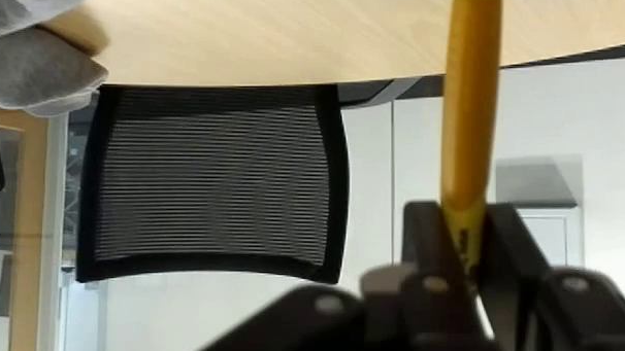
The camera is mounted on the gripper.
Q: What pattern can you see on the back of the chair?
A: The chair's back has a mesh of thin horizontal lines.
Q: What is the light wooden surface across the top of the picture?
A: A table top
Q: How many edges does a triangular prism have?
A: Nine edges
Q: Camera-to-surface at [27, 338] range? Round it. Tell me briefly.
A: The surface at [27, 338] is at a depth of 14 ft.
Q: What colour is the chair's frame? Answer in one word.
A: Black
